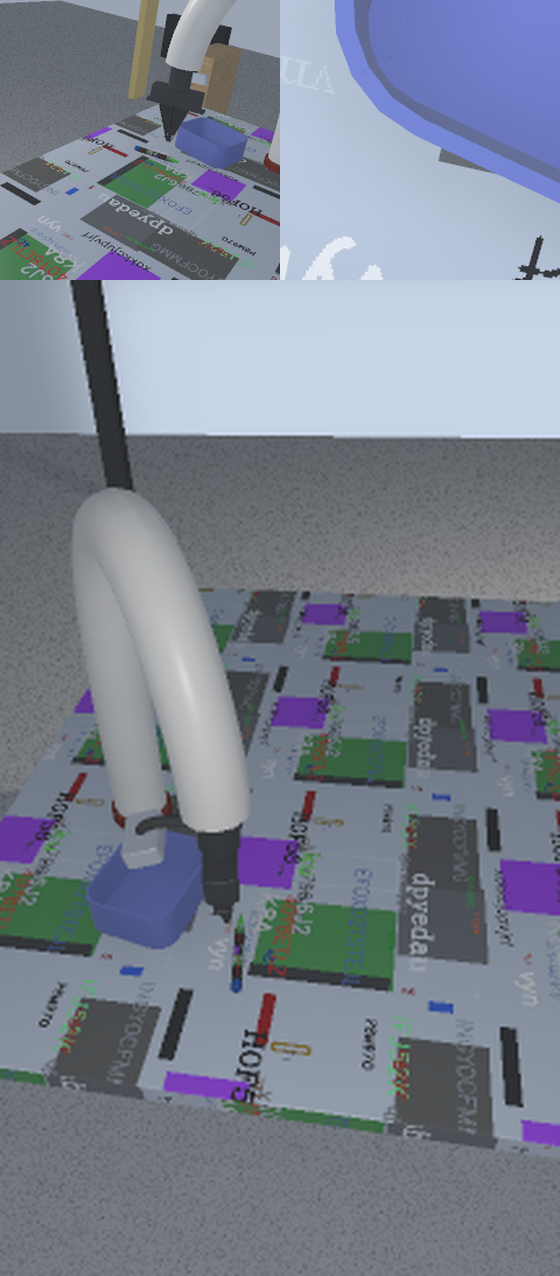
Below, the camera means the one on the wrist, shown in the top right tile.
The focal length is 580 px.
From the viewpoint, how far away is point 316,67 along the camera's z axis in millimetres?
166

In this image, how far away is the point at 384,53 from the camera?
163mm

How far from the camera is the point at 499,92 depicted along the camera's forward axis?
16.5 centimetres

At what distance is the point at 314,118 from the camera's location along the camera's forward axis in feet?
0.55

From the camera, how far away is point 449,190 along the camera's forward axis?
17.2 cm

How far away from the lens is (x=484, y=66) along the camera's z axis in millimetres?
164

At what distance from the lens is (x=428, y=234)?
173 millimetres
